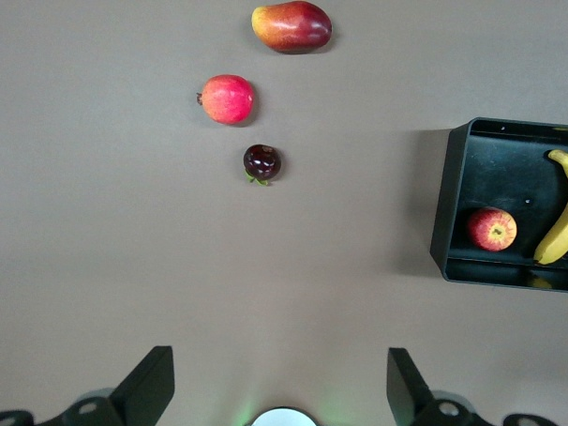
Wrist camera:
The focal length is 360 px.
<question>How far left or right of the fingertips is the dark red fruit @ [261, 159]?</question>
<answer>With respect to the gripper tips, the lateral displacement of the dark red fruit @ [261, 159] is 6cm left.</answer>
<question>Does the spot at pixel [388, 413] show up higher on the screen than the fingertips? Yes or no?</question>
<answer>No.</answer>
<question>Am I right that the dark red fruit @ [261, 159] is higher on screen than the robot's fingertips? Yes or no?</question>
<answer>Yes.</answer>
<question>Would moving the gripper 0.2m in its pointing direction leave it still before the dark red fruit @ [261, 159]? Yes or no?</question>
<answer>Yes</answer>
